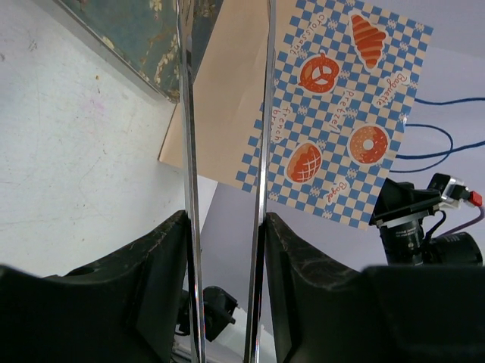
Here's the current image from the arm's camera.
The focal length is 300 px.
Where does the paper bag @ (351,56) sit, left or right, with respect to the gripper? right
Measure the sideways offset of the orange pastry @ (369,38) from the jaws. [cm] right 17.0 centimetres
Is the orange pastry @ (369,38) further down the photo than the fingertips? no
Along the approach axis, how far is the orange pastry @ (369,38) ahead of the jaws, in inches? 11.7 inches
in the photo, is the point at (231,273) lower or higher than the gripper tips lower
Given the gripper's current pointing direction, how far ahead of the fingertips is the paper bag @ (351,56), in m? 0.281 metres
